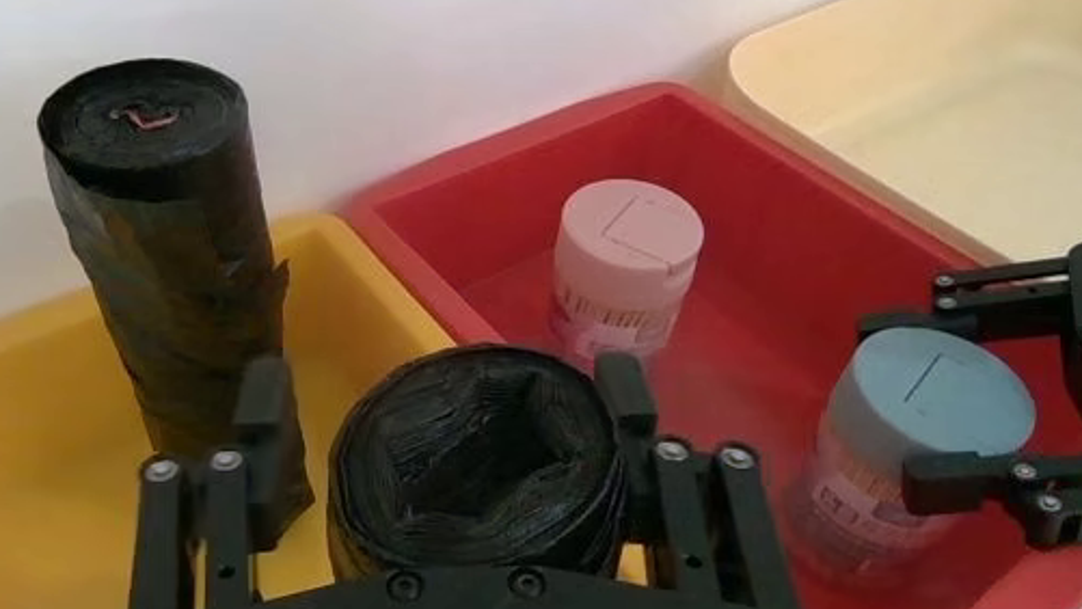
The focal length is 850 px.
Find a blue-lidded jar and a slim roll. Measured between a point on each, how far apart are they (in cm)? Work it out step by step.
Blue-lidded jar: pixel (923, 402), depth: about 24.7 cm
Slim roll: pixel (165, 273), depth: about 20.0 cm
Offset across the image: about 21.0 cm
Depth offset = 24.7 - 20.0 = 4.7 cm
Total distance = sqrt(offset across the image^2 + depth offset^2) = sqrt(21.0^2 + 4.7^2) = 21.5 cm
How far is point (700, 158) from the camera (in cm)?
39.8
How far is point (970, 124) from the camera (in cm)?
52.3
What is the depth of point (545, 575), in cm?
11.4
